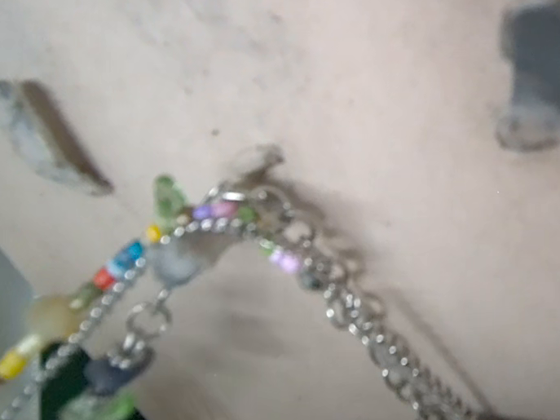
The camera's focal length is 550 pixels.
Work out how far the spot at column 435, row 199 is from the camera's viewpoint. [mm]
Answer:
Around 67mm
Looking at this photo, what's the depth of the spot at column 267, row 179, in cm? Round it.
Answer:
Around 8cm
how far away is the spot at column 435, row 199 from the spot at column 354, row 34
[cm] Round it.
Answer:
Around 2cm
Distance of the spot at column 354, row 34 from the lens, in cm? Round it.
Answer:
Around 6cm
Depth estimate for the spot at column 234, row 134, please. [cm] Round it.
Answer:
Around 8cm
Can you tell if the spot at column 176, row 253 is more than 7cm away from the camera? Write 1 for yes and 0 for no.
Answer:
1
